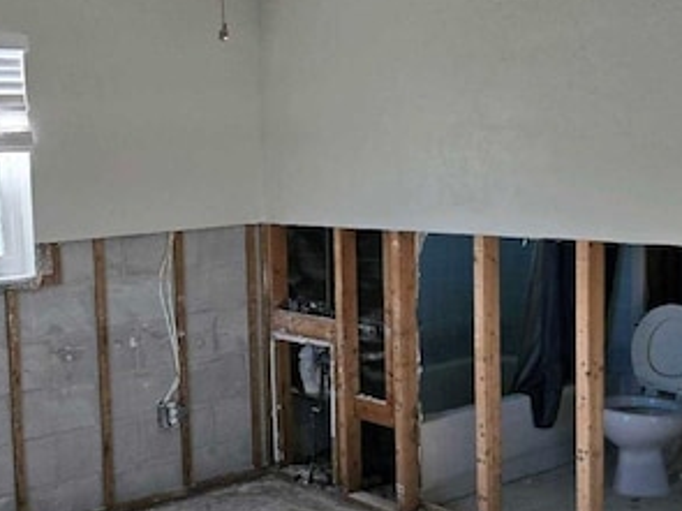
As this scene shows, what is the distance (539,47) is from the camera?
11.0 feet

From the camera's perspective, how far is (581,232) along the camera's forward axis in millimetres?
3341

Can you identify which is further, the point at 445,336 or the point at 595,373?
the point at 445,336

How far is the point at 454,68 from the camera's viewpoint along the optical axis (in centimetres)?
363

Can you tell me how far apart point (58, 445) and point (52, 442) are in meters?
0.03

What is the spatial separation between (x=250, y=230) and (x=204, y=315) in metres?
0.49

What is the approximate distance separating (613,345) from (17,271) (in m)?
3.01

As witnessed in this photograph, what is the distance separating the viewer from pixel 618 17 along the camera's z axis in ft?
10.3

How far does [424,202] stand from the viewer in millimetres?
3825

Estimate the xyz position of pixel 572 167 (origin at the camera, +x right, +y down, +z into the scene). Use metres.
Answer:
(0.77, -0.30, 3.33)

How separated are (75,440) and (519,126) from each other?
2.20 m

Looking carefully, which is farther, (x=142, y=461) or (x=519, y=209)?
(x=142, y=461)

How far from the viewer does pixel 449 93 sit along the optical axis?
3.67 m

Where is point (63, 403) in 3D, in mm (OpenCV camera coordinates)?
(-1177, 632, 3838)

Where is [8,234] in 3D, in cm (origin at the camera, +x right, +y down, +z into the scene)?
(-137, -9, 368)

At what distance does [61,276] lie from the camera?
12.4ft

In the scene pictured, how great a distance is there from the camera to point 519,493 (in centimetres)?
440

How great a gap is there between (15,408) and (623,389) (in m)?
3.03

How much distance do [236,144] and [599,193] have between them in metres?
1.77

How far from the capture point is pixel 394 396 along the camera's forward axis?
13.4 feet
